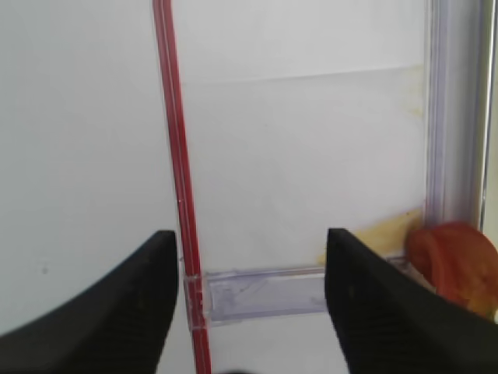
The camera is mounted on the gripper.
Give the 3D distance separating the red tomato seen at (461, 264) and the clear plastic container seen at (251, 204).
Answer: 5.1 in
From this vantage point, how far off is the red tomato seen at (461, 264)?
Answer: 8.9 in
